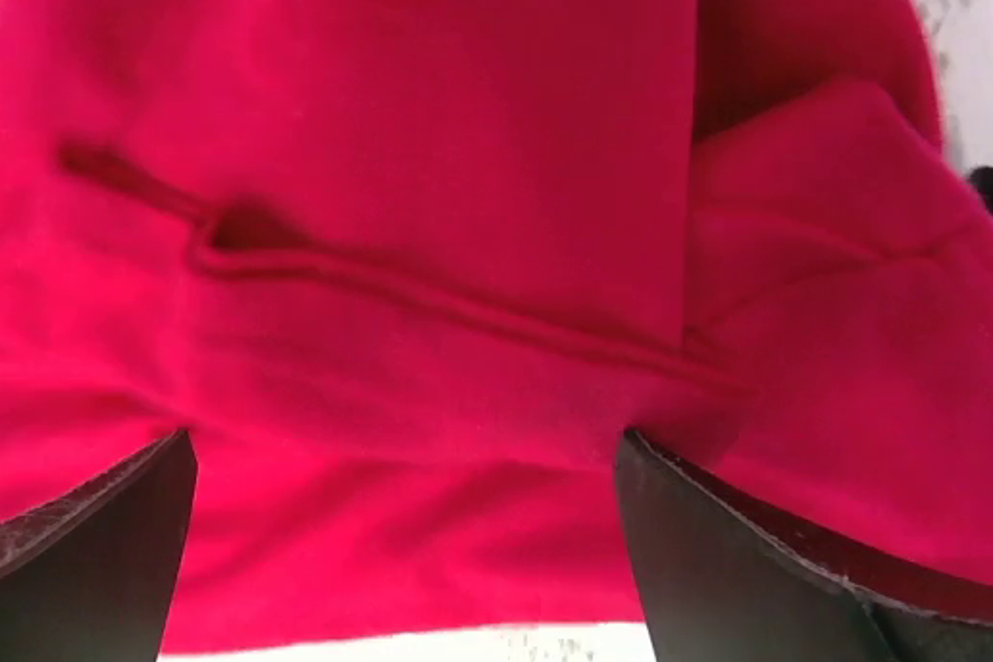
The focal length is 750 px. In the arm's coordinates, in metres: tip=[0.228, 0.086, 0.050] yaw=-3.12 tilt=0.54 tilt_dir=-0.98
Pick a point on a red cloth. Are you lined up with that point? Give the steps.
Red cloth: pixel (482, 178)
Going straight down, the gripper lands at: (426, 414)
Offset right in the picture ≈ 0.010 m
Offset up in the picture ≈ 0.051 m
Picture right, in the arm's axes = (cos(yaw), sin(yaw)) = (cos(-3.12), sin(-3.12)) = (-1.000, -0.022)
Picture up, in the arm's axes = (-sin(yaw), cos(yaw)) = (0.022, -1.000)
Move = offset right × picture right + offset up × picture up = 0.010 × (-1.000, -0.022) + 0.051 × (0.022, -1.000) = (-0.009, -0.051) m
Goal = tip + move = (0.228, 0.086) + (-0.009, -0.051) = (0.219, 0.035) m
Distance to move = √((-0.009)² + (-0.051)²) = 0.052 m
Lined up (within 0.02 m)? 0.052 ≥ 0.02, so no
